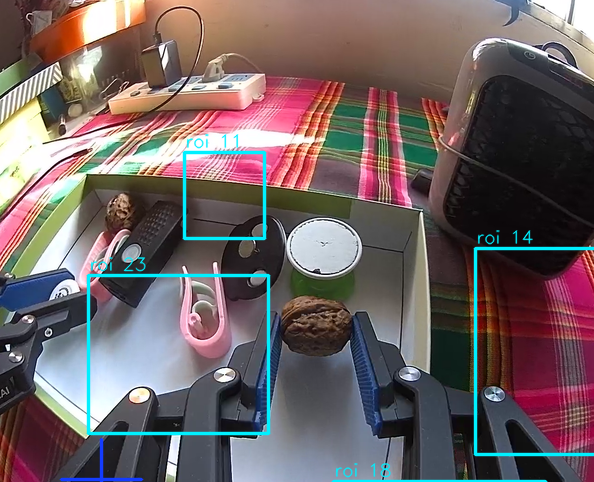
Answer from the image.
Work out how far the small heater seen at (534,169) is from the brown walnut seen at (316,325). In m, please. 0.133 metres
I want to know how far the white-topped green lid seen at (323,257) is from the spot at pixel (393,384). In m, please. 0.064 metres
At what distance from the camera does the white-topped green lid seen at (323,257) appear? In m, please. 0.124 metres
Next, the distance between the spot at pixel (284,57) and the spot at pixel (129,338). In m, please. 0.481 metres
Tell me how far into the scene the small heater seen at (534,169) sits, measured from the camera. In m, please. 0.104 metres
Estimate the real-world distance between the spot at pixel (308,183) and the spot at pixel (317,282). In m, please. 0.104 metres
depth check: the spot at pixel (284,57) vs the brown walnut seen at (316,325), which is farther the spot at pixel (284,57)
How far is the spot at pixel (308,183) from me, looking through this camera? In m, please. 0.213 metres
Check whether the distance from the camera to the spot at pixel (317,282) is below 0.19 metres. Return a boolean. true
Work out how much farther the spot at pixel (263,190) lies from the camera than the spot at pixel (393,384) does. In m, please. 0.083 metres
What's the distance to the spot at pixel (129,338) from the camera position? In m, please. 0.131 metres
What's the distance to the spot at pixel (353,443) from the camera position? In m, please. 0.099 metres
